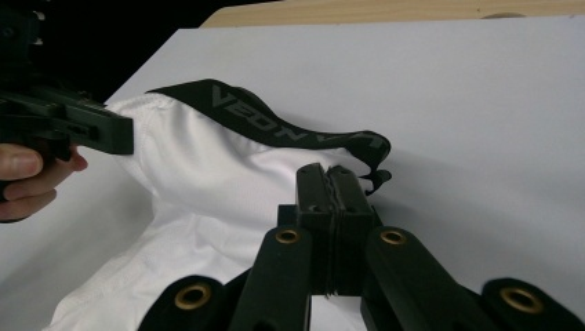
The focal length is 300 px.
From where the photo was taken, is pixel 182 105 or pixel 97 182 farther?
pixel 97 182

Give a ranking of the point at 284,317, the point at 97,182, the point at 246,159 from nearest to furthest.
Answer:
the point at 284,317
the point at 246,159
the point at 97,182

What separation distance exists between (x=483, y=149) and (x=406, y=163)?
0.141ft

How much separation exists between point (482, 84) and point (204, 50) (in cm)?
40.3

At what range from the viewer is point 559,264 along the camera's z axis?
0.127 m

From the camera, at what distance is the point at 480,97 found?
0.640ft

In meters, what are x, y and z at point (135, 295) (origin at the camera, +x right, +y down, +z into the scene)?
(-0.116, 0.097, 0.221)

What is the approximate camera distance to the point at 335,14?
0.396 m

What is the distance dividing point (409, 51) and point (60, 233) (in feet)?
1.355

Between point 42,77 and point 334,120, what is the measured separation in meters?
0.215

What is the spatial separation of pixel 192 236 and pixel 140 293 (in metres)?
0.055

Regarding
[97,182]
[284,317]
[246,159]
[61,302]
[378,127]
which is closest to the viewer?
[284,317]

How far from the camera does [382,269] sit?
62mm

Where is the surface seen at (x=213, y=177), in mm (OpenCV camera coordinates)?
(-41, 6, 154)

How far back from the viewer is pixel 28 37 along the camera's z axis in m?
0.203

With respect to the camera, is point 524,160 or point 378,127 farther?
point 378,127

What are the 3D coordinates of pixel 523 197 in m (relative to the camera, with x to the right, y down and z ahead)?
(0.116, 0.016, 0.149)

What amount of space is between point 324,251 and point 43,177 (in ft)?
0.783

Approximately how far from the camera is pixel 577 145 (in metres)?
0.152

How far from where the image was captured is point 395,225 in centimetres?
17.0

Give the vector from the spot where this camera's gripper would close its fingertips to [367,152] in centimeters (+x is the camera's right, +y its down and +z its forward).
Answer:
(3.1, -1.3, 4.8)

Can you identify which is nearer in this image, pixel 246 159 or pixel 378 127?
pixel 246 159

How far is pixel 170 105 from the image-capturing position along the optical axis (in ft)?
0.541

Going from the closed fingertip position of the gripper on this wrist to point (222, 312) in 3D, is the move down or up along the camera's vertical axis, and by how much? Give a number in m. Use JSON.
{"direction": "down", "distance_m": 0.020}

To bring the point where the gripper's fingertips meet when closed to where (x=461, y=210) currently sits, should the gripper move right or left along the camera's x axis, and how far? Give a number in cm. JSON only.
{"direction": "right", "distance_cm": 8.1}

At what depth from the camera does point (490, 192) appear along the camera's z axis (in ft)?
0.517

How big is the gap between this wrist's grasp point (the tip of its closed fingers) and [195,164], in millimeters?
78
